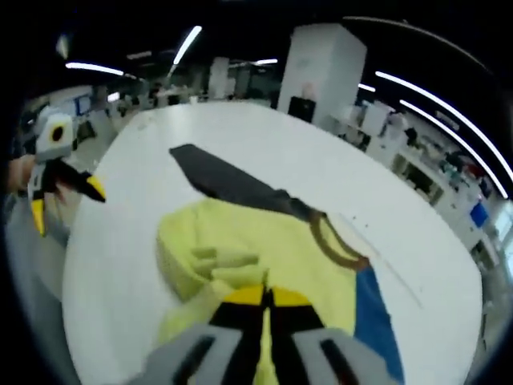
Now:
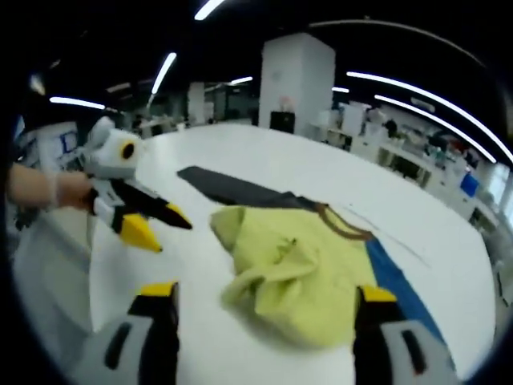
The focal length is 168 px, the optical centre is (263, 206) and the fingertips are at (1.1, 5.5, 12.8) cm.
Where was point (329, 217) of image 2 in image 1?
[321, 231]
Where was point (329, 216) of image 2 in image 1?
[323, 229]
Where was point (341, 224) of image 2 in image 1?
[334, 243]
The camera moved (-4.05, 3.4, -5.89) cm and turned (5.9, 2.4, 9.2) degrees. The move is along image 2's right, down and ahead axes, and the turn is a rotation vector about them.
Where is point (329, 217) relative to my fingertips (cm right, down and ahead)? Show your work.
Same point in image 1: (321, 231)
Lens distortion: small
With the camera's turn undone = (321, 231) rotated by (-5.9, -2.4, -9.2) degrees = (319, 239)
Parallax in y = 239 - 217 = 22 px
Pixels from centre = 239 - 206 = 33 px
Depth = (focal length * move down - pixels from centre * move ahead) / parallax = (168 * 3.4 - 33 * (-5.89)) / 22 = (571.2 - (-194.37)) / 22 = 765.57 / 22 = 34.8 cm
Right of the camera ~ 14.2 cm
Down from the camera ~ 2.5 cm
Offset = (right, down, depth) - fingertips = (14.2, 2.5, 34.8) - (1.1, 5.5, 12.8) = (13.1, -3.0, 22.0) cm
Would closing now pinch that exact spot? no
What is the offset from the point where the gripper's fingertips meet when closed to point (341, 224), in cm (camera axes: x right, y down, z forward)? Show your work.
Same point in image 1: (334, 243)
Lens distortion: small
With the camera's turn undone = (334, 243) rotated by (-5.9, -2.4, -9.2) degrees = (334, 249)
Parallax in y = 249 - 224 = 25 px
Pixels from centre = 249 - 206 = 43 px
Depth = (focal length * move down - pixels from centre * move ahead) / parallax = (168 * 3.4 - 43 * (-5.89)) / 25 = (571.2 - (-253.27)) / 25 = 824.47 / 25 = 33.0 cm
Right of the camera ~ 16.4 cm
Down from the camera ~ 3.9 cm
Offset = (right, down, depth) - fingertips = (16.4, 3.9, 33.0) - (1.1, 5.5, 12.8) = (15.3, -1.6, 20.2) cm
Would closing now pinch that exact spot? no
